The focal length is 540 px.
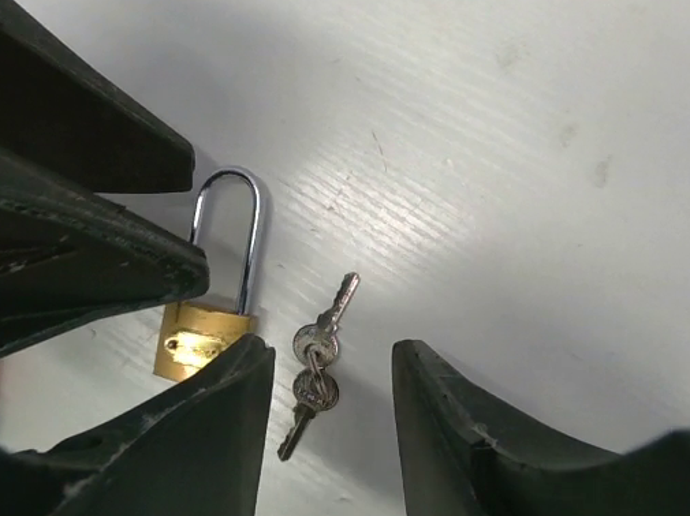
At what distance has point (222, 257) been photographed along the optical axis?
7.27 inches

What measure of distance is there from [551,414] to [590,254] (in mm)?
52

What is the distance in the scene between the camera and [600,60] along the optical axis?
0.557 ft

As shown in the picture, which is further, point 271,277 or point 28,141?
point 271,277

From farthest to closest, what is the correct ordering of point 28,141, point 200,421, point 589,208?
point 589,208
point 28,141
point 200,421

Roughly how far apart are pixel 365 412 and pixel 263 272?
0.06 m

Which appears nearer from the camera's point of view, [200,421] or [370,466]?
[200,421]

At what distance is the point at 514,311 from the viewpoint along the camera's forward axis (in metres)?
0.17

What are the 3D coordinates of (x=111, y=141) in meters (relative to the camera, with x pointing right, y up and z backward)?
(-0.066, 0.033, -0.151)

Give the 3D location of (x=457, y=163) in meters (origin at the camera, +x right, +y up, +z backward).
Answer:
(0.036, 0.031, -0.175)

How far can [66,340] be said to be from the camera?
0.19 m

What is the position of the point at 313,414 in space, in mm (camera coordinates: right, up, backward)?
(-11, -52, -177)

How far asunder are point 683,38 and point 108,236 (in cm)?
17.4

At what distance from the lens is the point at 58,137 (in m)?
0.15

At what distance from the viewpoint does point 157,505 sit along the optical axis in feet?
0.19

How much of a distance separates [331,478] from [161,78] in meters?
0.15

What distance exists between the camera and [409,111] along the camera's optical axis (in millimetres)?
178

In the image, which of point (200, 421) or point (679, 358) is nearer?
point (200, 421)

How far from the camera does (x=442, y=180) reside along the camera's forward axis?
17.5 centimetres

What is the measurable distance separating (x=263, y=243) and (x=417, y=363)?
85 millimetres

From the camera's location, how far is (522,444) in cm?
7.2

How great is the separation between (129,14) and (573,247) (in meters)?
0.17

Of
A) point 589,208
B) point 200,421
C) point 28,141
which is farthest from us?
point 589,208
